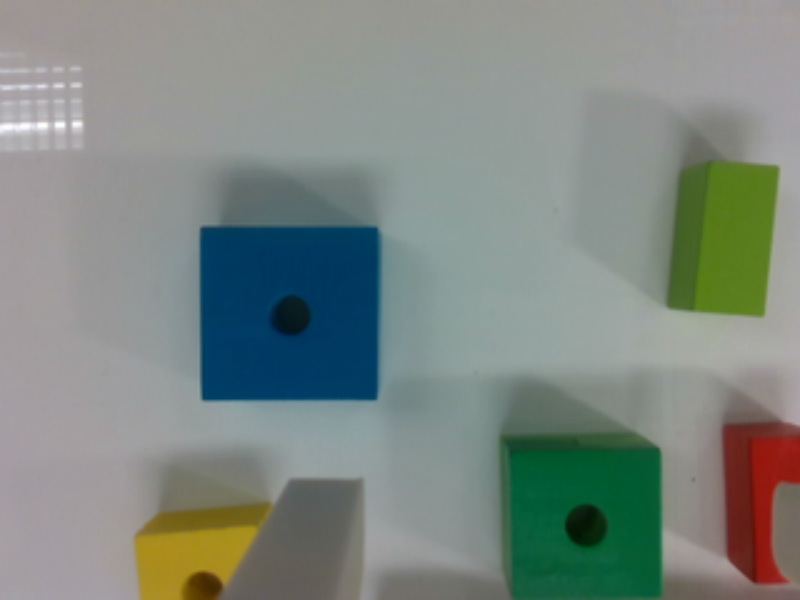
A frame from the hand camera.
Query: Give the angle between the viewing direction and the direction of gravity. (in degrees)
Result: 3 deg
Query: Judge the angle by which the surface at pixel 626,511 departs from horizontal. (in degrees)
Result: 2 deg
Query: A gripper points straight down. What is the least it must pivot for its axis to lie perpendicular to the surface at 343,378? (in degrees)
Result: 1 deg
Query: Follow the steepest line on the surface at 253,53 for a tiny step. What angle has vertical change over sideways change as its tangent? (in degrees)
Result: 0 deg
